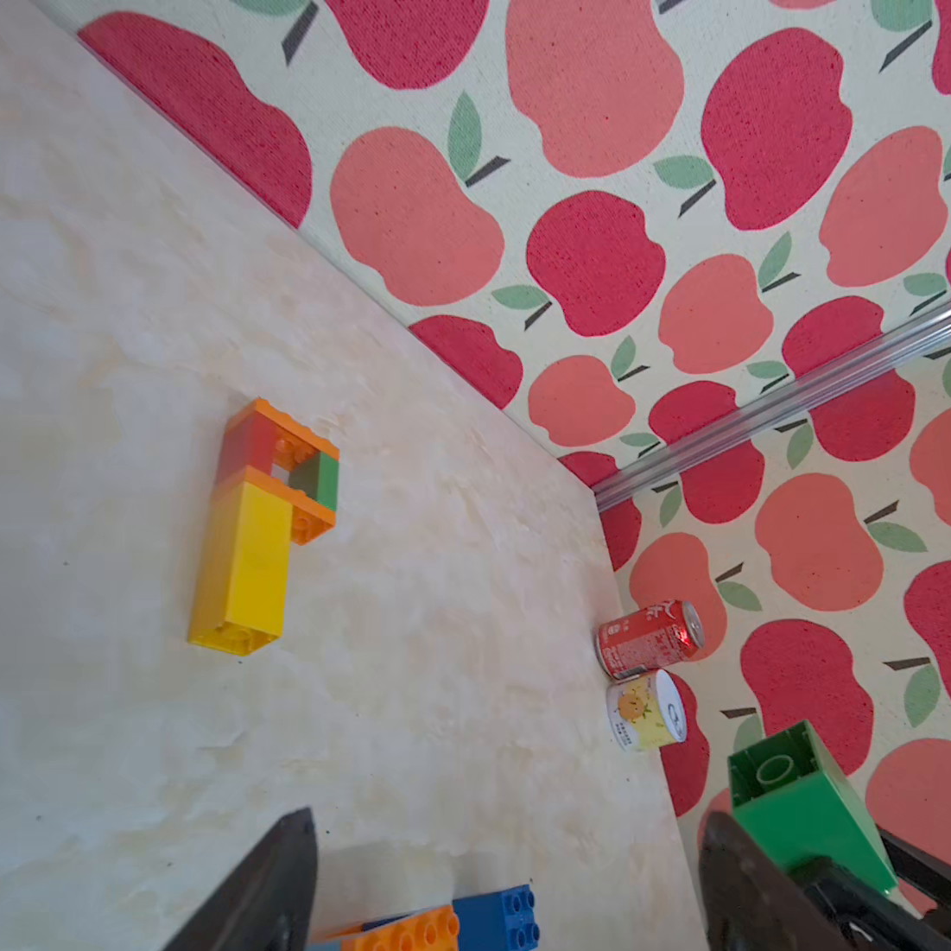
Q: If I'm facing the camera, should I look to my right or left of the blue brick at (497,924) to find the yellow brick at (241,564)?
A: Right.
Q: Which way does the yellow brick at (241,564) slide in the picture if it's pulled away from the blue brick at (497,924), right or left?
A: Left.
